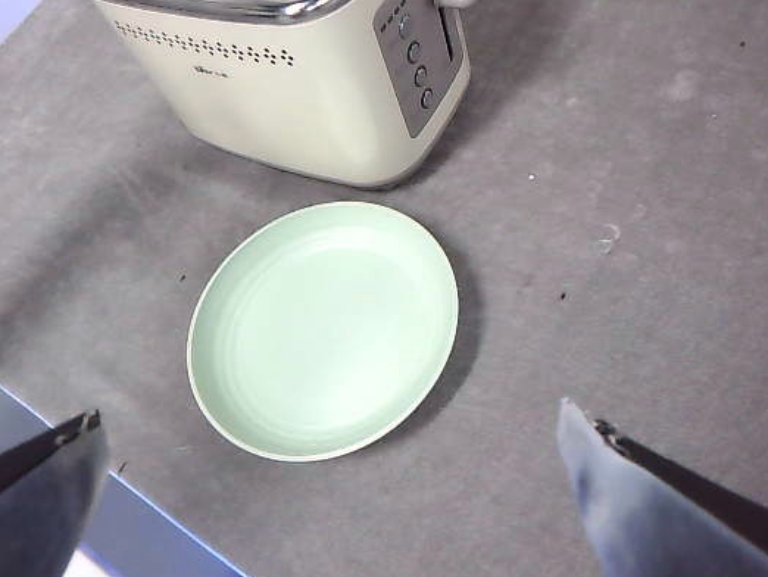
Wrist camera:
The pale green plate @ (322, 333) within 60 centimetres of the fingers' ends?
Yes
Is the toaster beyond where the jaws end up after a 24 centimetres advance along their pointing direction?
Yes
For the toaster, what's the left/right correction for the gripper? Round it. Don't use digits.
One centimetre to the left
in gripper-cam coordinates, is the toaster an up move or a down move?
Up
